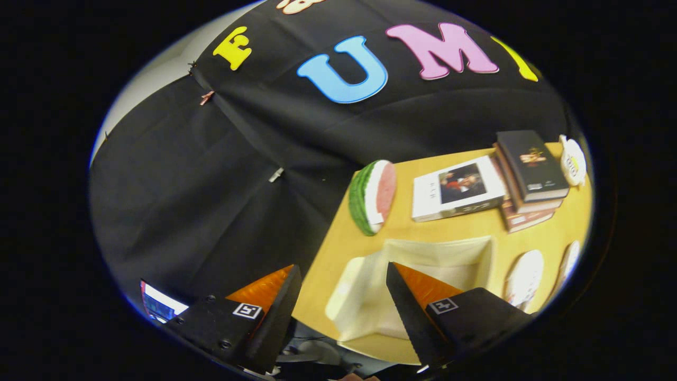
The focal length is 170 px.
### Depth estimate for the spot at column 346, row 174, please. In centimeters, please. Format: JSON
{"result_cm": 105.8}

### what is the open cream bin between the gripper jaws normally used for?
It's normally used for holding or storing things.

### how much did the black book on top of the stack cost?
can't tell from the photo

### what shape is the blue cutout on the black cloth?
It's shaped like a capital letter U.

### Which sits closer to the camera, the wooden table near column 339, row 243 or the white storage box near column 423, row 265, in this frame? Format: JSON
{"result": "white storage box"}

